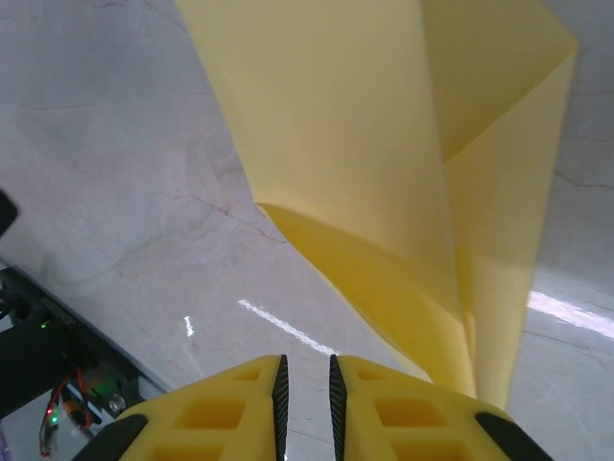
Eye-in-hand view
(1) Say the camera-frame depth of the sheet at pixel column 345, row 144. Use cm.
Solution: Close to 13.5 cm.
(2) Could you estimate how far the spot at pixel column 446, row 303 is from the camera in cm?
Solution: It's 13.2 cm away.
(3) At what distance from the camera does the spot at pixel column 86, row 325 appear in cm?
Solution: Close to 31.2 cm.
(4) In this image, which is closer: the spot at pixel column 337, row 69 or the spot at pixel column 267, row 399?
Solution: The closer one is the spot at pixel column 267, row 399.
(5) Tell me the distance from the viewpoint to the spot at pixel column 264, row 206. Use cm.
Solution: Looks like 16.4 cm.
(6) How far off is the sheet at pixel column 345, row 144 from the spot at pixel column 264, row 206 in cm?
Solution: 4.8 cm or so.
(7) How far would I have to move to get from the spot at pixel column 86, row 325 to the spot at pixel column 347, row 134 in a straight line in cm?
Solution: 28.8 cm
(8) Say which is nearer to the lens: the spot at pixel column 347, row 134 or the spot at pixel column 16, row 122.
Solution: Closer: the spot at pixel column 347, row 134
